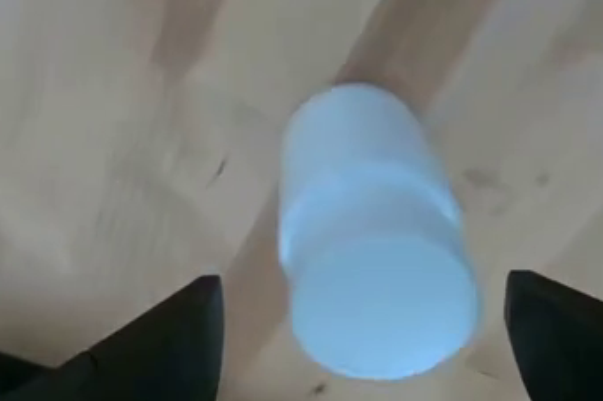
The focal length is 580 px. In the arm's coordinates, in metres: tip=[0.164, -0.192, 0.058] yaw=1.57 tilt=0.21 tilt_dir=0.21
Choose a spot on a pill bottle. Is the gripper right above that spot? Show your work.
Pill bottle: pixel (369, 235)
Where the gripper would land: (360, 290)
Error right in the image ≈ 0.001 m
Error up in the image ≈ 0.013 m
Image right, in the arm's axes = (cos(yaw), sin(yaw)) = (cos(1.57), sin(1.57)) = (0.001, 1.000)
Image up, in the arm's axes = (-sin(yaw), cos(yaw)) = (-1.000, 0.001)
Move = error right × image right + error up × image up = 0.001 × (0.001, 1.000) + 0.013 × (-1.000, 0.001) = (-0.013, 0.001) m
New position = tip + move = (0.164, -0.192) + (-0.013, 0.001) = (0.151, -0.191) m
Length of the move = √((-0.013)² + 0.001²) = 0.013 m
Lined up (within 0.02 m)? 0.013 < 0.02, so yes
